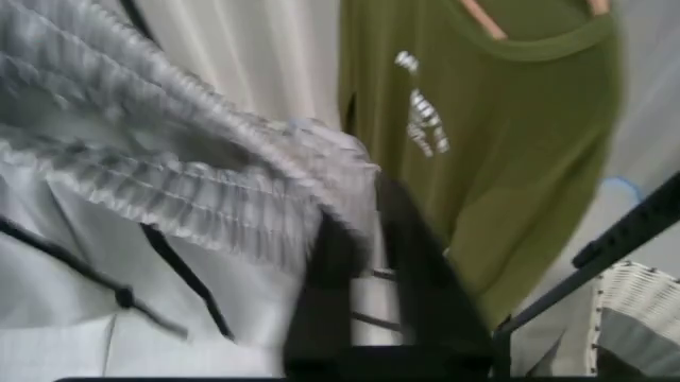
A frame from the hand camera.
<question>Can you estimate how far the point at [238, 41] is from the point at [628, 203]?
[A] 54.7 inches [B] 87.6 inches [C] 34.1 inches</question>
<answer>A</answer>
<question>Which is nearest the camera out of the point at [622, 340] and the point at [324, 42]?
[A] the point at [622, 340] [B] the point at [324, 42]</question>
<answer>A</answer>
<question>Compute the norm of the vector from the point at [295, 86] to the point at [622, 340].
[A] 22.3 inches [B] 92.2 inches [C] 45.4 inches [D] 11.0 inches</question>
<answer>C</answer>
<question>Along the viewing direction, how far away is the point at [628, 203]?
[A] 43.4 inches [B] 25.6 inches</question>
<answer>A</answer>
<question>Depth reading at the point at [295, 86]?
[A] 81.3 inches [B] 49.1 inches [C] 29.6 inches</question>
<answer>B</answer>
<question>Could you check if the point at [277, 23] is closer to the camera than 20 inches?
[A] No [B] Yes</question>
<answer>A</answer>
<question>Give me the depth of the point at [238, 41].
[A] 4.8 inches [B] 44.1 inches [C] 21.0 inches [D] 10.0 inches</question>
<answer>B</answer>
